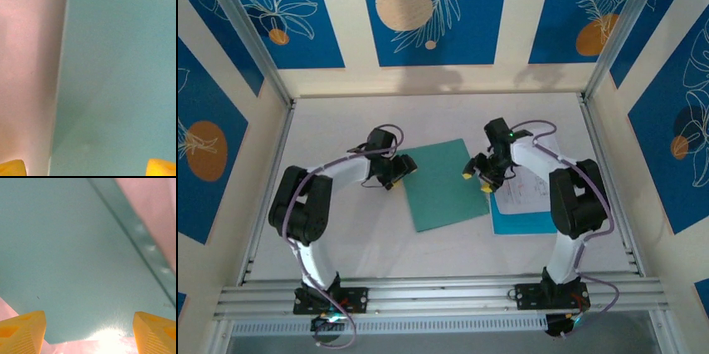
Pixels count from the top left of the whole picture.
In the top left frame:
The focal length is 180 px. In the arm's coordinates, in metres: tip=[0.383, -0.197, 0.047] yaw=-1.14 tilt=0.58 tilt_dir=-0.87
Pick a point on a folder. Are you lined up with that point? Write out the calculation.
Folder: pixel (133, 95)
Where the gripper would land: (63, 145)
Error right in the image ≈ 0.056 m
Error up in the image ≈ 0.024 m
Image right, in the arm's axes = (cos(yaw), sin(yaw)) = (cos(-1.14), sin(-1.14)) = (0.418, -0.909)
Image up, in the arm's axes = (-sin(yaw), cos(yaw)) = (0.909, 0.418)
Move = error right * image right + error up * image up = 0.056 * (0.418, -0.909) + 0.024 * (0.909, 0.418) = (0.045, -0.041) m
Goal = tip + move = (0.383, -0.197) + (0.045, -0.041) = (0.428, -0.238) m
Length of the move = sqrt(0.045^2 + (-0.041)^2) = 0.061 m
Lined up (within 0.02 m)? 0.061 >= 0.02, so no
